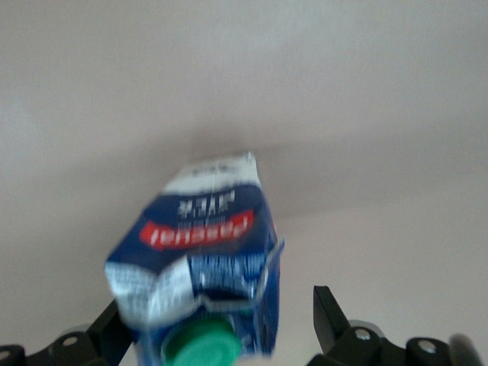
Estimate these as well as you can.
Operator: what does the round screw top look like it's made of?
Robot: Plastic, by the look of it.
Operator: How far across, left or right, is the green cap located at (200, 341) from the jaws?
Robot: 0.7cm to the left
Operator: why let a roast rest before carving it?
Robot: Resting lets the juices settle so less runs out when you slice it.
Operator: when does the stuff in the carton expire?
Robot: Can't tell from the photo.
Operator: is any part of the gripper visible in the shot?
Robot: Yes, its black fingers show along the bottom edge.
